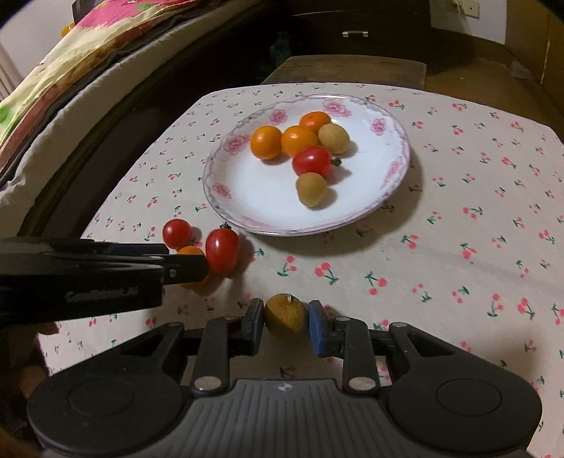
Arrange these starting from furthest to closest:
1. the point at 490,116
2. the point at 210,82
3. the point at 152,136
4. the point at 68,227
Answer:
the point at 210,82 > the point at 152,136 > the point at 68,227 > the point at 490,116

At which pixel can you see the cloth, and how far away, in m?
(441, 282), 0.163 m

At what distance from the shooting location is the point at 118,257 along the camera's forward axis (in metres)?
0.118

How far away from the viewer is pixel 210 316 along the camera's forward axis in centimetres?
19.9

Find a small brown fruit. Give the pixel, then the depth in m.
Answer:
(284, 314), 0.136 m

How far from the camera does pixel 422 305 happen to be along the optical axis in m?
0.160

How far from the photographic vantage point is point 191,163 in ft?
1.014

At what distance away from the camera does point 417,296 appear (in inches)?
6.47

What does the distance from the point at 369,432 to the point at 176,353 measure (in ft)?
0.202

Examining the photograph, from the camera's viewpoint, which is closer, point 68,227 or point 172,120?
point 68,227

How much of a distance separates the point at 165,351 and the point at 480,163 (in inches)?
11.35

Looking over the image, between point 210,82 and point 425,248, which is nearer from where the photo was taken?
point 425,248

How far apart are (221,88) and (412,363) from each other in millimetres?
716

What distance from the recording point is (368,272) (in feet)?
0.602

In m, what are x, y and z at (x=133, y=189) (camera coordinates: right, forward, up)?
(-0.209, 0.316, 0.077)

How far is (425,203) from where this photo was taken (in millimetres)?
197

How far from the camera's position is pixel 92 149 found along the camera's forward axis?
1.061 feet

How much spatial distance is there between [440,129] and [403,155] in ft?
0.350

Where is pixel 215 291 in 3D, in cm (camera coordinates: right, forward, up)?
(-5.7, 21.0, -3.8)
